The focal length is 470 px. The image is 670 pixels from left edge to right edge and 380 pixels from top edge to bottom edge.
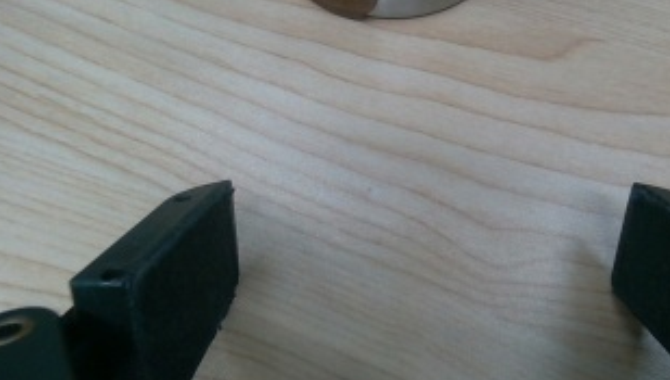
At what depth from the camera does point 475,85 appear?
0.406 feet

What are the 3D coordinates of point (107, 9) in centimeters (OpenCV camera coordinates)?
(-6.9, -5.5, 14.9)

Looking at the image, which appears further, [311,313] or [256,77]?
[256,77]

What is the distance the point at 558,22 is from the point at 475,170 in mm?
57

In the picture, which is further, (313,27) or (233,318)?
(313,27)

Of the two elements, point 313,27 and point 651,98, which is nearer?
point 651,98

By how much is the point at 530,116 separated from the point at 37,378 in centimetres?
11.1

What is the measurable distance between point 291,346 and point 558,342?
5.5cm

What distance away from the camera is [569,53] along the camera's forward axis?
0.126m

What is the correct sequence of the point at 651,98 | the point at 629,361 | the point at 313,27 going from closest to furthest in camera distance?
the point at 629,361 < the point at 651,98 < the point at 313,27

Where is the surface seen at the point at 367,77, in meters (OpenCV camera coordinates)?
(0.009, -0.031, 0.128)

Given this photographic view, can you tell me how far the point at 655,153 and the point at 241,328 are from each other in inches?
4.19

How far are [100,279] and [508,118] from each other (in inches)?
3.84

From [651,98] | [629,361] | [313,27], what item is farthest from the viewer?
[313,27]

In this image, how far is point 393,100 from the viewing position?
0.124 meters

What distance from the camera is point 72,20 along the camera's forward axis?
14.9cm

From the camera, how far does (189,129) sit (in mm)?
126

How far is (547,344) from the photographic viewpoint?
0.304 ft

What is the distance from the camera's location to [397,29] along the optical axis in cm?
13.5

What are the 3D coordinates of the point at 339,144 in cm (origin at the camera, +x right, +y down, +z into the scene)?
(0.1, -1.1, 11.9)

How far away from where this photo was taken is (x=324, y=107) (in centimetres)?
12.5

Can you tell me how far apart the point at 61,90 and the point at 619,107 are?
0.493 feet

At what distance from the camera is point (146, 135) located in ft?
0.415
